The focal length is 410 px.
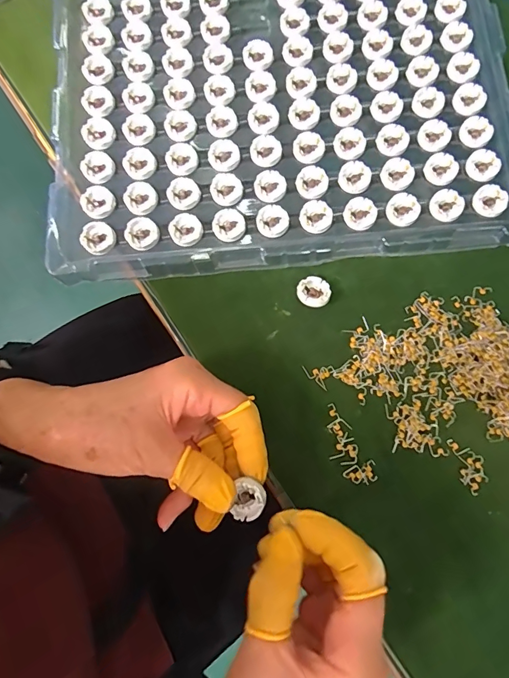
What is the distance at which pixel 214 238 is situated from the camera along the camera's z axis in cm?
29.8

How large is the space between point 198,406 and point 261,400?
6.1cm

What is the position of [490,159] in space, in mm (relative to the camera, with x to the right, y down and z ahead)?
(173, -132, 277)

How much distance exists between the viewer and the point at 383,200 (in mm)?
283

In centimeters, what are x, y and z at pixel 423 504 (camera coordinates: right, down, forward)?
(11.0, 10.6, 26.5)

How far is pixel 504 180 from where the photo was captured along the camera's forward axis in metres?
0.273

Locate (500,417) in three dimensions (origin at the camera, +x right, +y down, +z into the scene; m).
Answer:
(0.164, 0.051, 0.263)

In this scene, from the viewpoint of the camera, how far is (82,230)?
302mm

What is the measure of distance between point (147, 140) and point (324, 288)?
0.175 meters

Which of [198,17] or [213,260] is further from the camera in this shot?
[198,17]

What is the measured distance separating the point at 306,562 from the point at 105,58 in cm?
38.2

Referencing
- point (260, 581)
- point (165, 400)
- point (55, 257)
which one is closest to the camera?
point (260, 581)

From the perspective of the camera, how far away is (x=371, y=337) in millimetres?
281

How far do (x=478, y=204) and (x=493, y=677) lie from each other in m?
0.300

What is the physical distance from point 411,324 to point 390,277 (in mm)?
37

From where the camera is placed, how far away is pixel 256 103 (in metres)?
0.300

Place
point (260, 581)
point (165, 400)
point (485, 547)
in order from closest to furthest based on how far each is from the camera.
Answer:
1. point (260, 581)
2. point (165, 400)
3. point (485, 547)

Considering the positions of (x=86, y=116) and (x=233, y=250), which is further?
(x=86, y=116)

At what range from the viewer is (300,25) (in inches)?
12.08

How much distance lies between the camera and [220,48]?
12.20 inches

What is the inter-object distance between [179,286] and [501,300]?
230mm

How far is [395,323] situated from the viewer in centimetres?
28.0

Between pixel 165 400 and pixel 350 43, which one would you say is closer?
pixel 165 400
